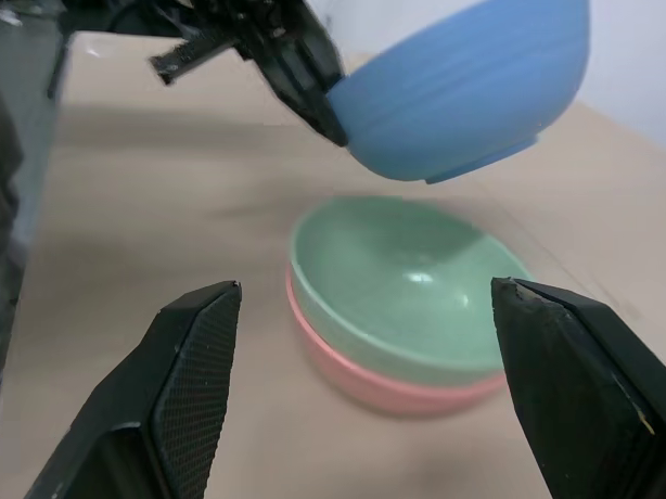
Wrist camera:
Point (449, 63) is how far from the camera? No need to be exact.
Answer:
7in, roughly.
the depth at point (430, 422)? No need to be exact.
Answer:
Looks like 8in.
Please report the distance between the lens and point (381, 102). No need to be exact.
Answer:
Looks like 7in.
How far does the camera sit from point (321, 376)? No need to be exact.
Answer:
Its depth is about 9in.
